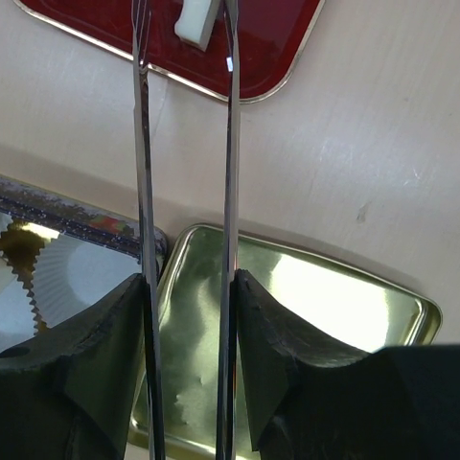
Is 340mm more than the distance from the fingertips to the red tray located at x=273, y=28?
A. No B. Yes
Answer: B. Yes
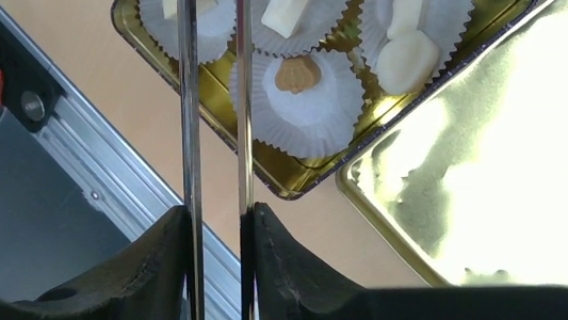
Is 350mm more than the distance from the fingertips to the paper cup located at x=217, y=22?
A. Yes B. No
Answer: A. Yes
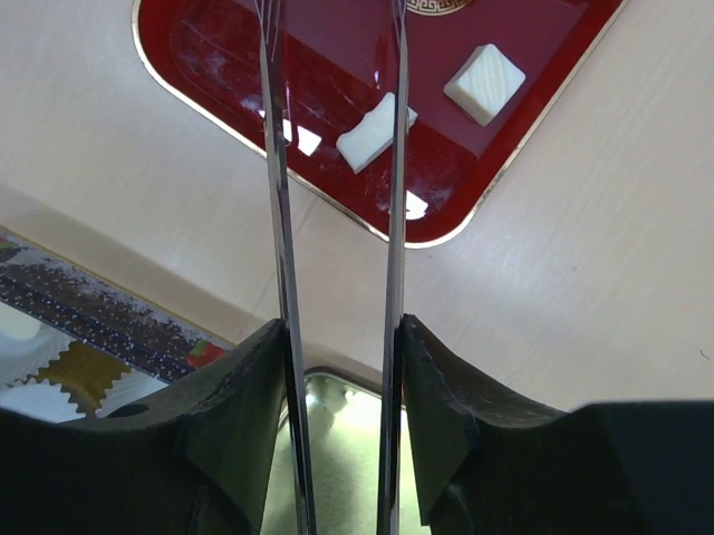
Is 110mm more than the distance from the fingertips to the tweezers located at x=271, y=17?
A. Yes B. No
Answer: B. No
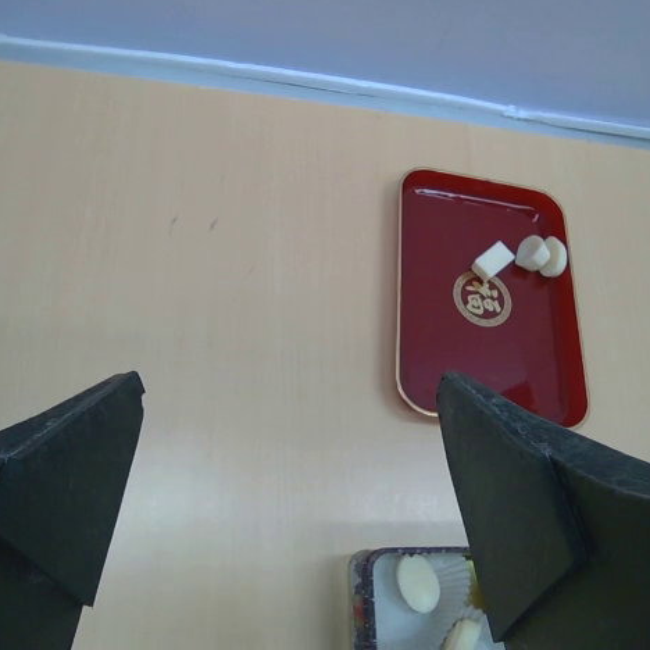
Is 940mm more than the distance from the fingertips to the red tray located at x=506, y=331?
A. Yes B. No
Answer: A. Yes
